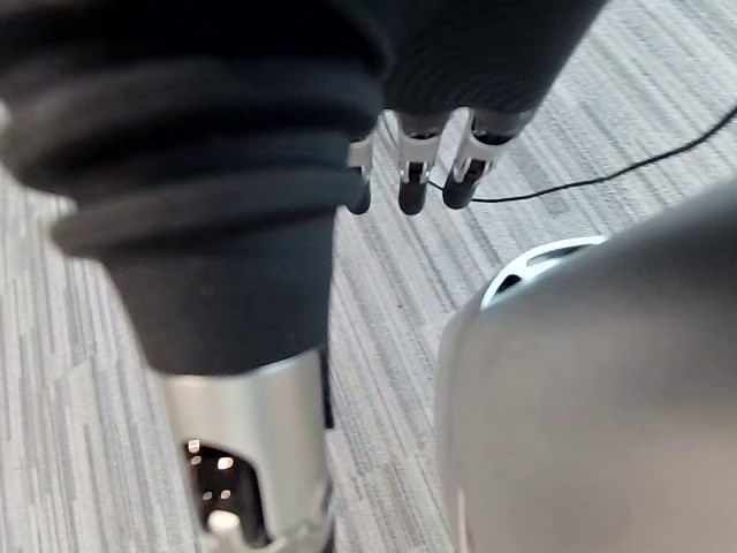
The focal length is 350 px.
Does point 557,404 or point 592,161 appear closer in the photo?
point 557,404

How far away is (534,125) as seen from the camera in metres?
0.67

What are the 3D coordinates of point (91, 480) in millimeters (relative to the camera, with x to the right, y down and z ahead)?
(-775, 554, 987)

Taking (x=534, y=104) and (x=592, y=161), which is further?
(x=592, y=161)

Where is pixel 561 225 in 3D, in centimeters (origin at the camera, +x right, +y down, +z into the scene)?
(35.5, -11.3, 60.9)

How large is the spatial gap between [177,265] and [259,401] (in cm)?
2.4

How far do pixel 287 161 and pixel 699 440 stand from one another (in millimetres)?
127

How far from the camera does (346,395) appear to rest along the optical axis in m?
0.71

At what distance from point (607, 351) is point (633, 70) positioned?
2.608 ft

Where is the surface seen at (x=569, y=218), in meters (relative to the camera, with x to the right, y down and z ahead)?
(0.368, -0.125, 0.606)

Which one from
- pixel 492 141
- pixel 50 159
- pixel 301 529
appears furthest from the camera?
pixel 492 141

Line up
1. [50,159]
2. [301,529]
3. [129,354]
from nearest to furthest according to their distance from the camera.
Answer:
[50,159], [301,529], [129,354]

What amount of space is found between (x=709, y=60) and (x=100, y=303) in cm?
159.8

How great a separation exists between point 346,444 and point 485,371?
602mm

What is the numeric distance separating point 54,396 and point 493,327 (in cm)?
149.4

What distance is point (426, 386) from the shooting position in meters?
0.65

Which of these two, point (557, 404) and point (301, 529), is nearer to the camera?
point (301, 529)

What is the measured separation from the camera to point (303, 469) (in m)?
0.06

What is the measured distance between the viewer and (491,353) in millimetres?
159

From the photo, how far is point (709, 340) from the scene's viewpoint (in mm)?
95

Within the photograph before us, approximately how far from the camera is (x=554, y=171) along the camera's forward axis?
0.64 m

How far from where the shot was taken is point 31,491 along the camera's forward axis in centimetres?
110.4

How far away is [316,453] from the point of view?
64 mm
